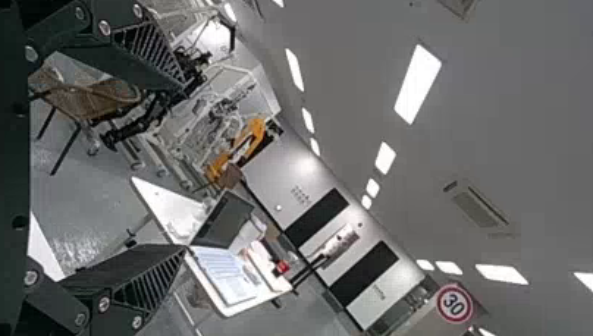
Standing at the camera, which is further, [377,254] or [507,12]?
[377,254]

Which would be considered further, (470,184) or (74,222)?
(470,184)

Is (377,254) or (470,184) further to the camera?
(377,254)

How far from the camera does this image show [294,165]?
8543 mm

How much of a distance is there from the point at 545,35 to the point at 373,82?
2.125m

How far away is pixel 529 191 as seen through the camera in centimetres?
287.4

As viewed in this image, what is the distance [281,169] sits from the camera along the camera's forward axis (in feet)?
27.857

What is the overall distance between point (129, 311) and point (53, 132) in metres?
3.029

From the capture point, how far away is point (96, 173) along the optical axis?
2639mm

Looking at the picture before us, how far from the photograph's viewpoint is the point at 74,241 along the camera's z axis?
186.9 cm

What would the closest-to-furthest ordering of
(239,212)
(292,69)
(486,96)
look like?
(239,212), (486,96), (292,69)

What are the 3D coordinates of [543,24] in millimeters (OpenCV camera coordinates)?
(1368, -797, 1737)

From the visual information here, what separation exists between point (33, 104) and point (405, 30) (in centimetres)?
308.7

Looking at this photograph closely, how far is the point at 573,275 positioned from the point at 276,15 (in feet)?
15.990

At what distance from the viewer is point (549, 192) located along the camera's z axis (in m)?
2.659

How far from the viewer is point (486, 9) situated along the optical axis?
195.0 centimetres

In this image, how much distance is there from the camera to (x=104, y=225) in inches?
88.22

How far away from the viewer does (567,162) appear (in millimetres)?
2296

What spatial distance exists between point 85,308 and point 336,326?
7814 millimetres

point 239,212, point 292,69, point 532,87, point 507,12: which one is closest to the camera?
point 239,212

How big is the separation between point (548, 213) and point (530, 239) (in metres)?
0.688

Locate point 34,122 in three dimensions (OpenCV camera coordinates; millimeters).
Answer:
(-1941, -338, 2339)

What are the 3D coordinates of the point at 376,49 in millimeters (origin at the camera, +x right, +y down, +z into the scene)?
(825, -1229, 3266)
